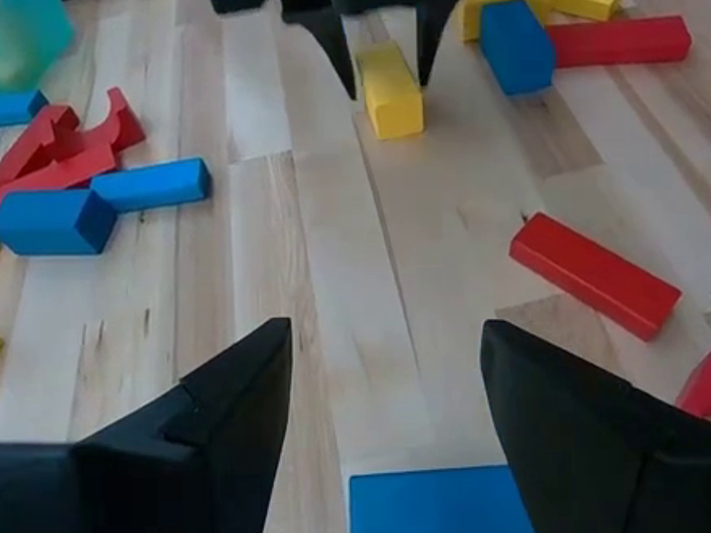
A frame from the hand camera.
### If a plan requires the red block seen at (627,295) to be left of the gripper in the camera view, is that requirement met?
no

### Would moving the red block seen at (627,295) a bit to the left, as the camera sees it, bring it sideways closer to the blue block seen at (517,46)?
yes

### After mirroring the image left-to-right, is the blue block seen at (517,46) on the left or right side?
left

